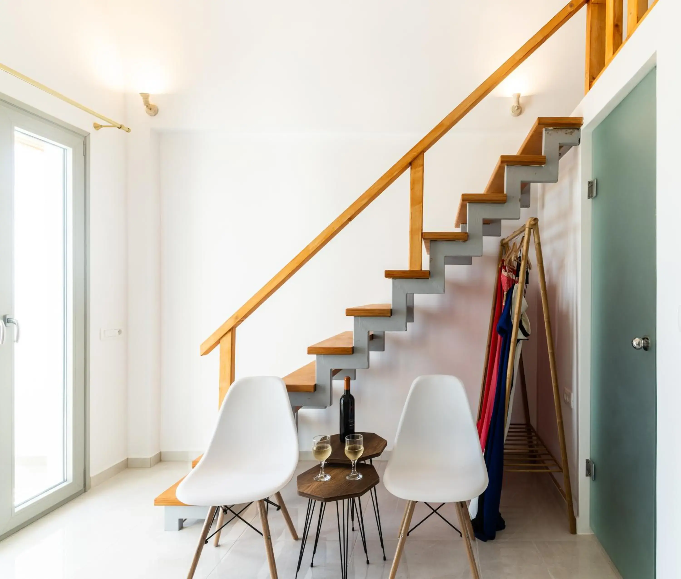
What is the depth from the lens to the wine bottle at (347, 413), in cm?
250.8
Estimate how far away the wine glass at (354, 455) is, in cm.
207.4
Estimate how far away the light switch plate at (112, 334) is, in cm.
335.7
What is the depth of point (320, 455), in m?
2.078
